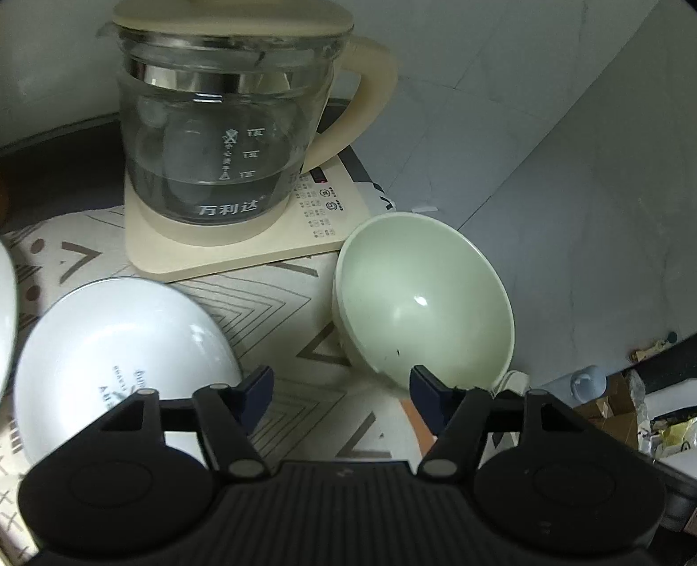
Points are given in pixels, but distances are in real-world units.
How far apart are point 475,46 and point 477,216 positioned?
591 mm

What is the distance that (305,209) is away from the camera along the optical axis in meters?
0.287

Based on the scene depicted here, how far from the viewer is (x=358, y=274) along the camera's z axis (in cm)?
25.6

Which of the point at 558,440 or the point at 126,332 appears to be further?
the point at 126,332

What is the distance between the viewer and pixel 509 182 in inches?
30.17

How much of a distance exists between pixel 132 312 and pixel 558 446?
0.797 ft

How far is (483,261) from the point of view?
26.3 cm

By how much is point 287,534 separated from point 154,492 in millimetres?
27

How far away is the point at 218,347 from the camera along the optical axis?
7.86 inches

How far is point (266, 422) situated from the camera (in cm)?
21.2

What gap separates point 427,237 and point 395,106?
0.260 metres

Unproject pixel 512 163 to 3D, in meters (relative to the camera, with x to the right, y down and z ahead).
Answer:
(0.402, -0.295, 0.702)

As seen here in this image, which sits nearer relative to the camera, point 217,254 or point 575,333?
point 217,254

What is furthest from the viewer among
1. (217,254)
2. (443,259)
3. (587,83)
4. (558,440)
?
(587,83)

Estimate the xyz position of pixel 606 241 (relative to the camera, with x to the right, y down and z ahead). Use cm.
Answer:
(57.7, -9.8, 57.0)

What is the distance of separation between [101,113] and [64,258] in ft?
0.519

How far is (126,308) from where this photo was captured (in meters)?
0.193

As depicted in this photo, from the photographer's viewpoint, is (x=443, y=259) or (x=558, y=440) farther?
(x=443, y=259)

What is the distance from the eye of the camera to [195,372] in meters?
0.205

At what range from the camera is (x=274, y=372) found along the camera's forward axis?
0.760ft

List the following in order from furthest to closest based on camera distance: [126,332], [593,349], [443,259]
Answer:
[593,349]
[443,259]
[126,332]

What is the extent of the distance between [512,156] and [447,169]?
0.203 meters

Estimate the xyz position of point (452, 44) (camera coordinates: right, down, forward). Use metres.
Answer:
(0.138, -0.315, 0.336)
